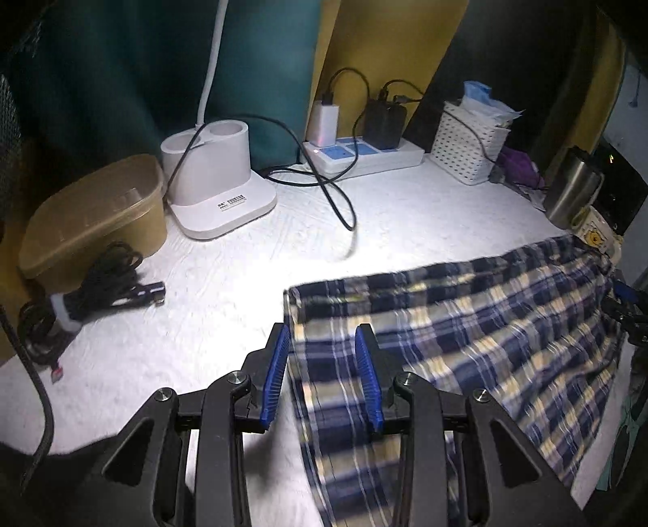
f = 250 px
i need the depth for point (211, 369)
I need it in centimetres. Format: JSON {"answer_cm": 13.5}
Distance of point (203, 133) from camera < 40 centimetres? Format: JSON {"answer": true}
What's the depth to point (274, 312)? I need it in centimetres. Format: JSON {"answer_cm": 16.8}
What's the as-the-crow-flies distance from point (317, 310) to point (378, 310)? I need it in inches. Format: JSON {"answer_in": 1.7}
